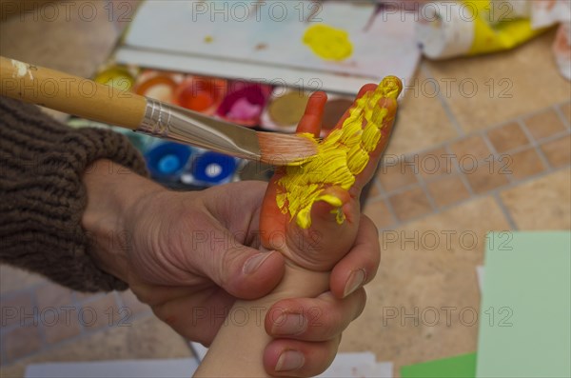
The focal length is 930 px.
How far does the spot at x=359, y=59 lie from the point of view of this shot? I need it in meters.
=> Approximately 0.623 meters.
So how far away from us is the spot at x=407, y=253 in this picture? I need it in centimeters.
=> Approximately 53.4 centimeters.
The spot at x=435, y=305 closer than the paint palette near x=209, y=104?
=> Yes.
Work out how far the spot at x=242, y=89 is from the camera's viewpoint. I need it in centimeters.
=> Approximately 62.4 centimeters.
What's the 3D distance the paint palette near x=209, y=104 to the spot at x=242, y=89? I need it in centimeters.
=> Approximately 2.4 centimeters.
